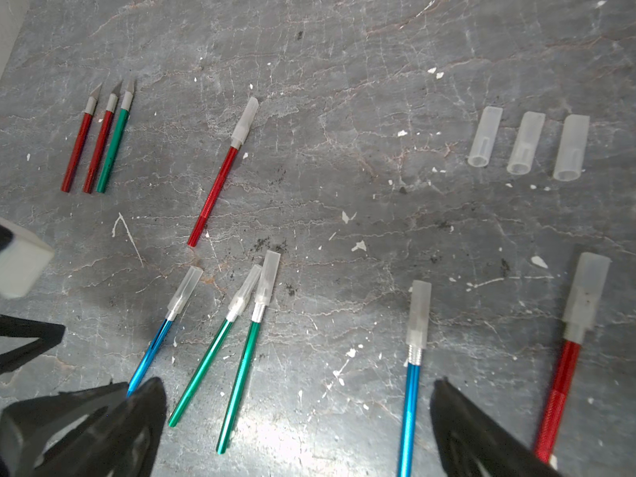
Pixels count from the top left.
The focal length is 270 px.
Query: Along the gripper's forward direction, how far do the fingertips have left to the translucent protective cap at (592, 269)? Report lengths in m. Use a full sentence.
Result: The along-axis distance from the fingertips to the translucent protective cap at (592, 269) works out to 0.069 m.
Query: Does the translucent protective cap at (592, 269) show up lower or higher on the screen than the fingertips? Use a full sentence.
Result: In the image, the translucent protective cap at (592, 269) appears higher than the fingertips.
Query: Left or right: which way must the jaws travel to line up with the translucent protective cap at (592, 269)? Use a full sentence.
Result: In this image, the translucent protective cap at (592, 269) sits on the gripper's right.
